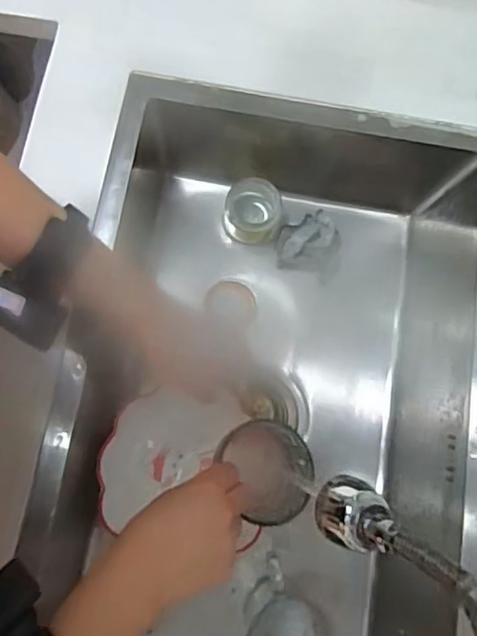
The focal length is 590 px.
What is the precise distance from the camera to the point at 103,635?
0.400 metres

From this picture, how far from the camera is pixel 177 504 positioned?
0.452 metres

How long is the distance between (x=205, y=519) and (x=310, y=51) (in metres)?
0.494

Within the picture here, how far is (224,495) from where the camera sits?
0.465 meters

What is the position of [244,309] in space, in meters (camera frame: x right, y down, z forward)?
(0.005, -0.018, 0.769)

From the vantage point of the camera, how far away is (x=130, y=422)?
686mm

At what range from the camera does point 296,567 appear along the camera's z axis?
0.717m

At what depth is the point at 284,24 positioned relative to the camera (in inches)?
25.21

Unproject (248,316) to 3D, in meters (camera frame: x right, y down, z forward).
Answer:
(0.010, -0.009, 0.768)

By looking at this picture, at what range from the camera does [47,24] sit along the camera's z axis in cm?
60.0

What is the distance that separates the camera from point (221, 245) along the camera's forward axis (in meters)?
0.779

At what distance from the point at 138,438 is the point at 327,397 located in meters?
0.264

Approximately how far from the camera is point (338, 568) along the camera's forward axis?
712 millimetres

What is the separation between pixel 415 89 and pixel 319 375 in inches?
15.29

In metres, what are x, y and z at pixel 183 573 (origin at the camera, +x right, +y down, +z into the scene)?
(-0.040, 0.168, 0.435)
